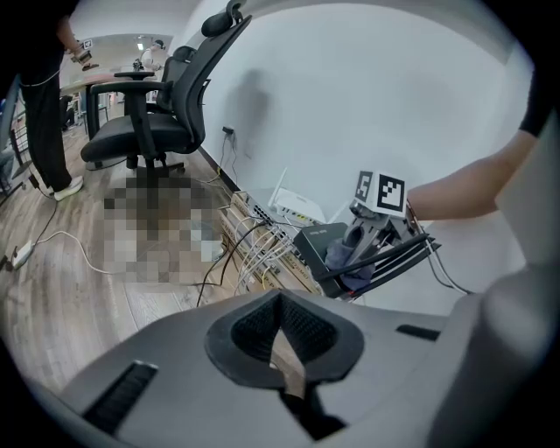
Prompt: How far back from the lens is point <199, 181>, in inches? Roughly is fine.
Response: 36

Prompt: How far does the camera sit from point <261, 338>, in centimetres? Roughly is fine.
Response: 8

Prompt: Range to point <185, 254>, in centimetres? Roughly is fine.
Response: 55

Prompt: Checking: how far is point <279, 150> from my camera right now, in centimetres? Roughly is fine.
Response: 60

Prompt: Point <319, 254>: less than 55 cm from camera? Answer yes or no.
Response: yes

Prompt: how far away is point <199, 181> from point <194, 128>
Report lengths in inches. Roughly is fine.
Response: 22

